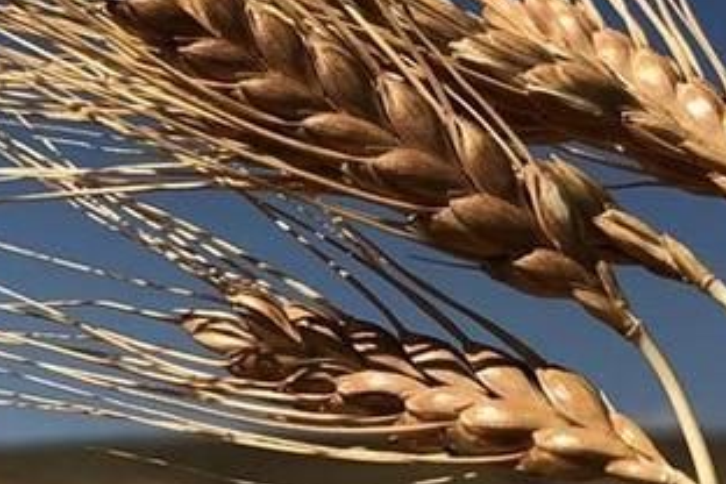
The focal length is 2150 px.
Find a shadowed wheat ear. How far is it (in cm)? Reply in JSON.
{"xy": [426, 392], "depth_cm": 23.4}
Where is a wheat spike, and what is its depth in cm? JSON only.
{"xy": [399, 145], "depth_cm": 23.9}
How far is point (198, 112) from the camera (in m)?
0.244
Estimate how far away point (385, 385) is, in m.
0.239
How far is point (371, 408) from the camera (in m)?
0.242
